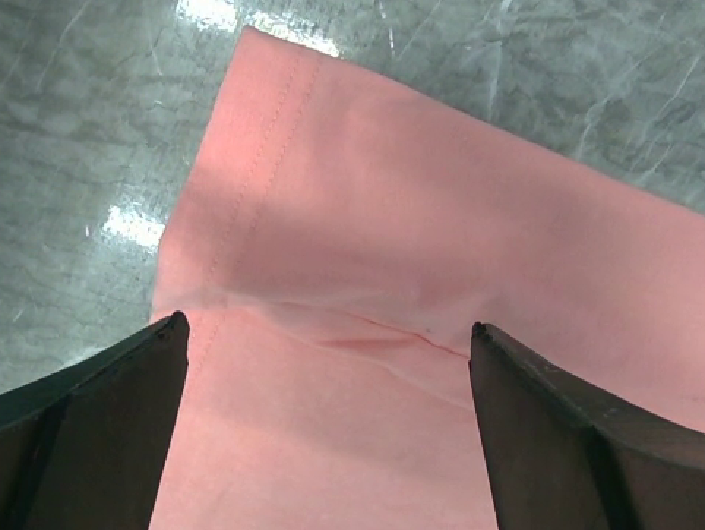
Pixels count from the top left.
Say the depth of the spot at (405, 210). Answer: It's 19.8 centimeters away.
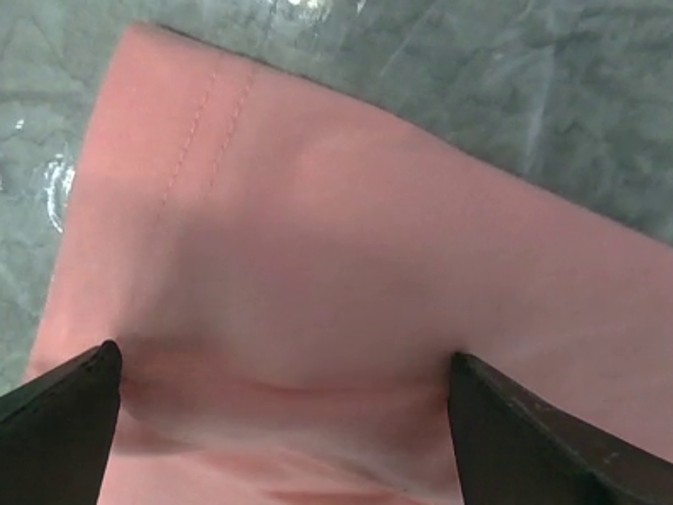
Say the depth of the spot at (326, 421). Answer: It's 15.0 centimeters away.
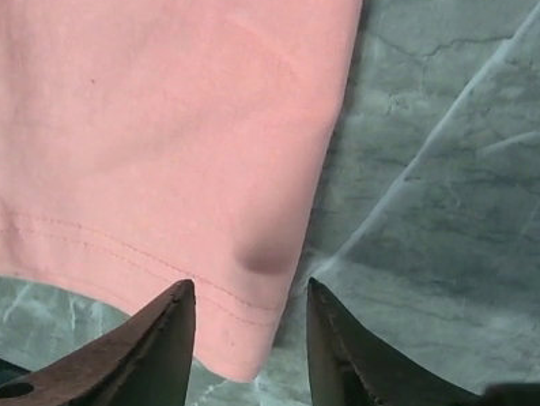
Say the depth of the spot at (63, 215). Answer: It's 19.1 centimeters away.
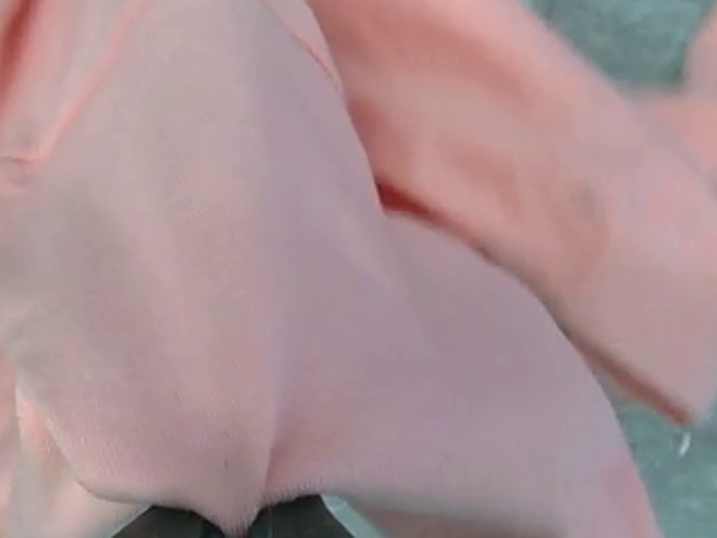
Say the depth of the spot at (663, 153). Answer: It's 32.0 centimeters away.
